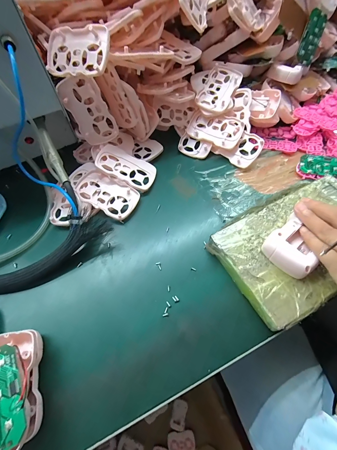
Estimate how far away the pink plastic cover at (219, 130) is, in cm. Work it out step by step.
Edges: (190, 119), (241, 137)
True size ≈ 8.9 cm
Apparent size = √((241 - 190)² + (137 - 119)²) = 54 px
Focal length ≈ 220 px
Distance = focal length × true size / apparent size = 220 × 8.9 / 54 = 36.3 cm
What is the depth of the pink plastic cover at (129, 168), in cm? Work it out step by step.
Edges: (98, 152), (153, 182)
True size ≈ 9.6 cm
Apparent size = √((153 - 98)² + (182 - 152)²) = 63 px
Distance = focal length × true size / apparent size = 220 × 9.6 / 63 = 33.5 cm
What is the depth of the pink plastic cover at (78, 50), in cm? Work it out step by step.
Edges: (47, 50), (109, 50)
True size ≈ 7.5 cm
Apparent size = 109 - 47 = 62 px
Distance = focal length × true size / apparent size = 220 × 7.5 / 62 = 26.6 cm
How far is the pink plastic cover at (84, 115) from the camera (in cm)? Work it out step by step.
Edges: (70, 77), (104, 143)
True size ≈ 10.4 cm
Apparent size = √((104 - 70)² + (143 - 77)²) = 74 px
Distance = focal length × true size / apparent size = 220 × 10.4 / 74 = 30.9 cm
